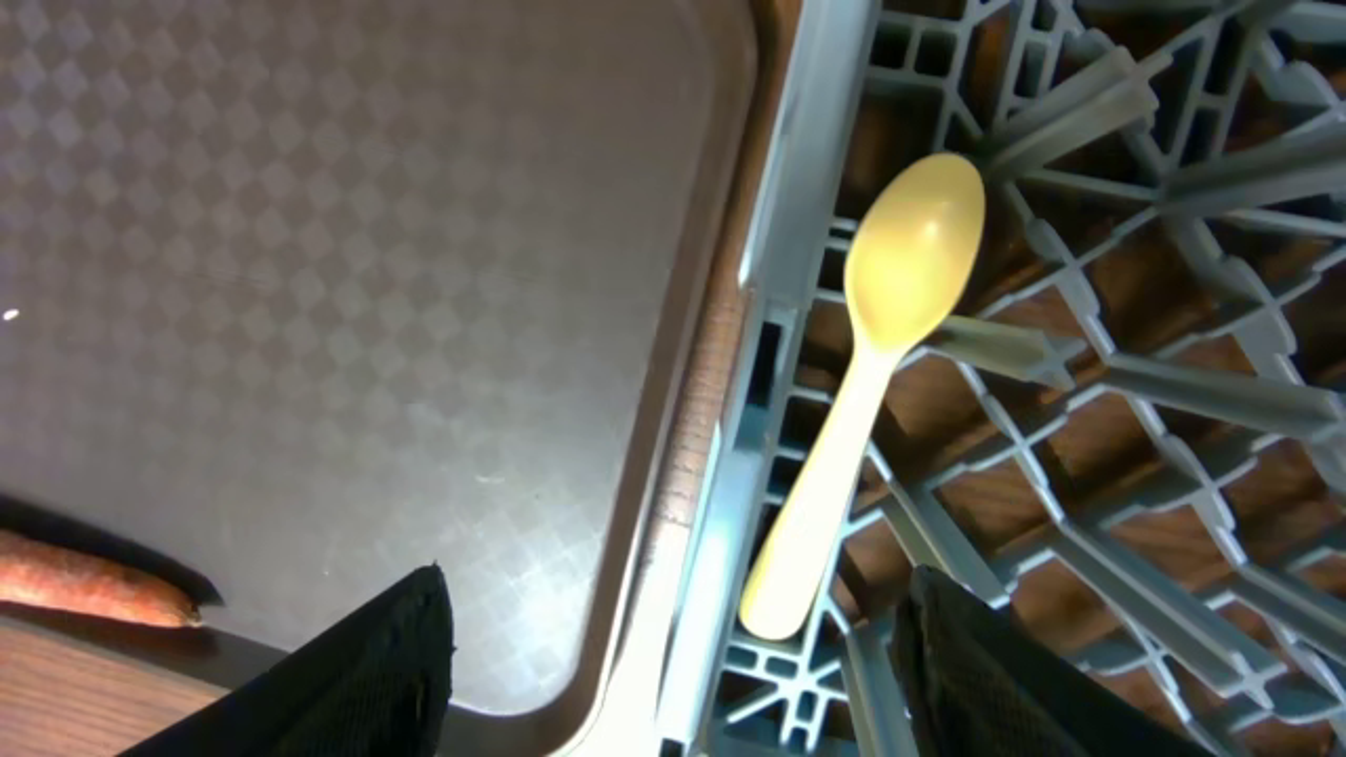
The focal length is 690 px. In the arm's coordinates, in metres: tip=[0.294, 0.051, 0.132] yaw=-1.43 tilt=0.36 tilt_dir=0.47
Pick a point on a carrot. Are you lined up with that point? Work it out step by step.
Carrot: pixel (57, 579)
Going straight down, the gripper lands at: (692, 530)
Gap right in the image ≈ -0.249 m
Gap up in the image ≈ -0.058 m
Image right, in the arm's axes = (cos(yaw), sin(yaw)) = (cos(-1.43), sin(-1.43)) = (0.140, -0.990)
Image up, in the arm's axes = (-sin(yaw), cos(yaw)) = (0.990, 0.140)
Move = gap right × image right + gap up × image up = -0.249 × (0.140, -0.990) + (-0.058) × (0.990, 0.140) = (-0.092, 0.238) m
Target = tip + move = (0.294, 0.051) + (-0.092, 0.238) = (0.202, 0.289) m
Length of the move = √((-0.092)² + 0.238²) = 0.255 m
Lined up (within 0.02 m)? 0.255 ≥ 0.02, so no
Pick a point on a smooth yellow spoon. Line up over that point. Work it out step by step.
Smooth yellow spoon: pixel (913, 249)
Going straight down, the gripper lands at: (692, 530)
Gap right in the image ≈ 0.053 m
Gap up in the image ≈ 0.061 m
Image right, in the arm's axes = (cos(yaw), sin(yaw)) = (cos(-1.43), sin(-1.43)) = (0.140, -0.990)
Image up, in the arm's axes = (-sin(yaw), cos(yaw)) = (0.990, 0.140)
Move = gap right × image right + gap up × image up = 0.053 × (0.140, -0.990) + 0.061 × (0.990, 0.140) = (0.068, -0.044) m
Target = tip + move = (0.294, 0.051) + (0.068, -0.044) = (0.362, 0.007) m
Length of the move = √(0.068² + (-0.044)²) = 0.081 m
Lined up already (within 0.02 m)? 0.081 ≥ 0.02, so no
